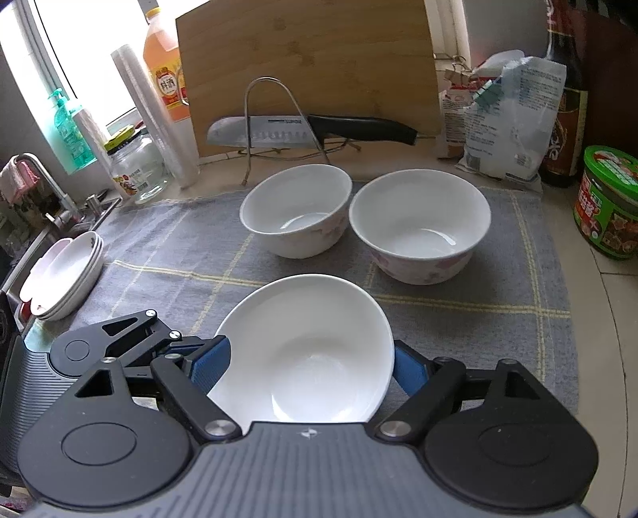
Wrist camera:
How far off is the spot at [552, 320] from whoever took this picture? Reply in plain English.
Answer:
The picture puts the spot at [552, 320] at a depth of 17.0 cm.
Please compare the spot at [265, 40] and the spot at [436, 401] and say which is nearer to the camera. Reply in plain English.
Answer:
Measured from the camera, the closer of the spot at [265, 40] and the spot at [436, 401] is the spot at [436, 401].
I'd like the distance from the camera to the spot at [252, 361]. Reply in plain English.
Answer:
Looking through the camera, the spot at [252, 361] is about 16.9 cm away.
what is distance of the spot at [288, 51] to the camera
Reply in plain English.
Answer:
In this image, the depth of the spot at [288, 51] is roughly 29.6 cm.
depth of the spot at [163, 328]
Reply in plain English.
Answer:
The spot at [163, 328] sits 18.3 cm from the camera.
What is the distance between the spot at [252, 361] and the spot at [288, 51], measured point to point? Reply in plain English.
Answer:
From the spot at [252, 361] to the spot at [288, 51] it is 35.1 cm.
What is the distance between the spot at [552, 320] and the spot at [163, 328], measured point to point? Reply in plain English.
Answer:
The distance separating the spot at [552, 320] and the spot at [163, 328] is roughly 28.8 cm.
